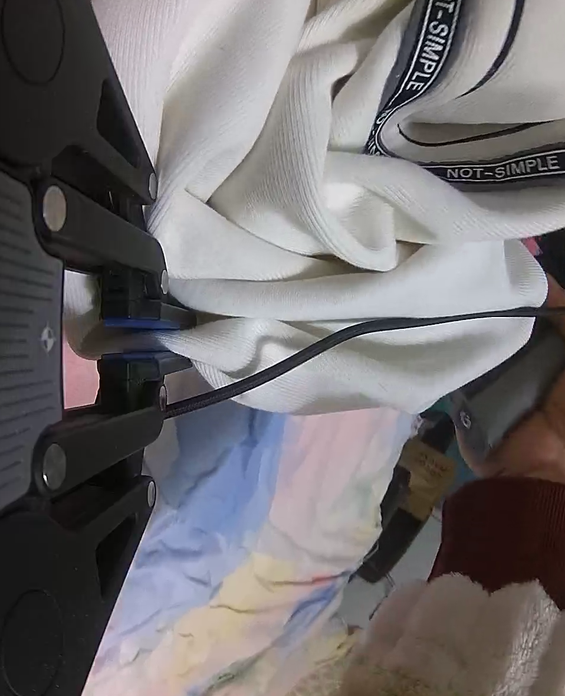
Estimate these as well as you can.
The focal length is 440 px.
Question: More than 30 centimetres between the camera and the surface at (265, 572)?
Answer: yep

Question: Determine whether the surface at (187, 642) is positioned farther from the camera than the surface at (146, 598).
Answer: yep

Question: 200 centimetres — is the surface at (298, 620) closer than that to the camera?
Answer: yep

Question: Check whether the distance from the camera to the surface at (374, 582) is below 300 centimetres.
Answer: yep

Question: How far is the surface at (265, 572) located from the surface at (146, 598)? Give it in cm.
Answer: about 29 centimetres

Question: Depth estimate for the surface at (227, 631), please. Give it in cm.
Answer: about 67 centimetres

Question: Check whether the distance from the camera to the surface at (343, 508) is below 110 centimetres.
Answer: yep

